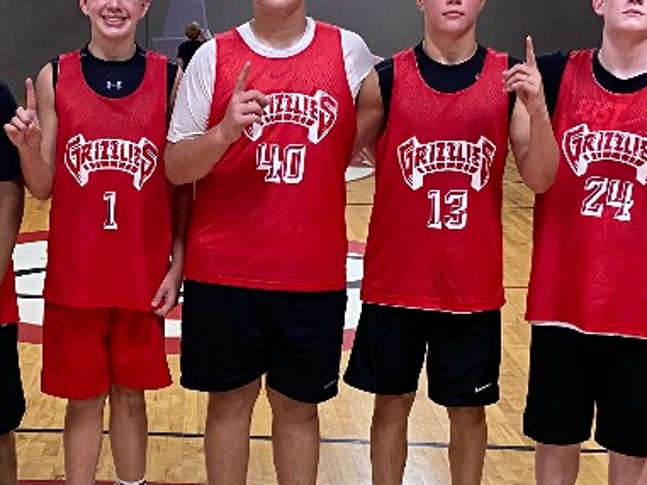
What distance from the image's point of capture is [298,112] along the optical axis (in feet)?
10.3

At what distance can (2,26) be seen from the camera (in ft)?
50.3

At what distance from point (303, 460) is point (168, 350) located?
232 centimetres

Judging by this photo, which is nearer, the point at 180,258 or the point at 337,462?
the point at 180,258

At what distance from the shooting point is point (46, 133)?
3.22m

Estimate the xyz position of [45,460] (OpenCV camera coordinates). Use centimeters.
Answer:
(-89, 70, 423)

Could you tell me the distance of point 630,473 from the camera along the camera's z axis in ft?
10.9

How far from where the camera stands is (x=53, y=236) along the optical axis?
3.25 m

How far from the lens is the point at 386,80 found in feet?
10.6

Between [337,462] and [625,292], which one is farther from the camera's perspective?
[337,462]

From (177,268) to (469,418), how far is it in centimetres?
81

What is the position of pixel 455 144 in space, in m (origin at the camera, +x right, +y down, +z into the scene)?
(0.31, -0.23, 3.19)

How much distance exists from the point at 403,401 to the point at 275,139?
735mm

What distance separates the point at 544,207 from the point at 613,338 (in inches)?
13.8

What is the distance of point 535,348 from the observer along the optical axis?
332cm

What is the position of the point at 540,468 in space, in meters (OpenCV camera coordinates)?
(0.54, 0.57, 3.38)

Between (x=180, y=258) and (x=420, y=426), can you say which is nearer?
(x=180, y=258)

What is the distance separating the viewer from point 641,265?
3.19 meters

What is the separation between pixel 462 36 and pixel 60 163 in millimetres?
1011

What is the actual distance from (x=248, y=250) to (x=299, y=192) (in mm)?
183

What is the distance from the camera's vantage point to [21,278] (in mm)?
6546
